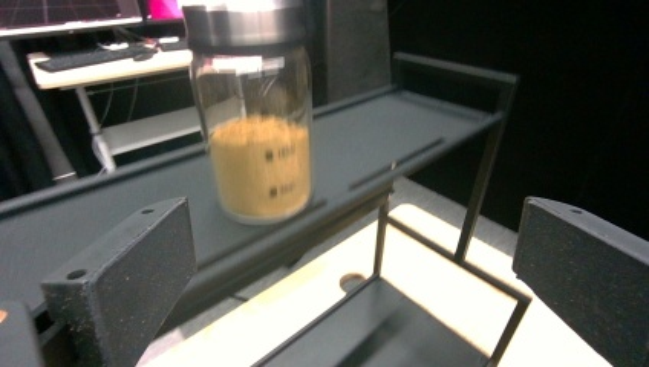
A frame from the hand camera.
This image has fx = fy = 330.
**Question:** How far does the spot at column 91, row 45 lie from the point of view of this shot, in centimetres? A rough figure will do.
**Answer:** It's 167 centimetres away.

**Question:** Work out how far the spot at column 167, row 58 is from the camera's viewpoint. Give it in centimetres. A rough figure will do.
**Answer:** The depth is 150 centimetres.

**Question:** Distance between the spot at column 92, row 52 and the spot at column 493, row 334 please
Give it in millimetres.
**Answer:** Around 1877 millimetres.

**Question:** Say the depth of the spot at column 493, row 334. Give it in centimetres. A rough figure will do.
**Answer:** 46 centimetres, roughly.

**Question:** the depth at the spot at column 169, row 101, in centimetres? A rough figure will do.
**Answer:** It's about 197 centimetres away.

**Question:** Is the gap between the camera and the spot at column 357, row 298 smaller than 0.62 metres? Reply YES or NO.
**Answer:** YES

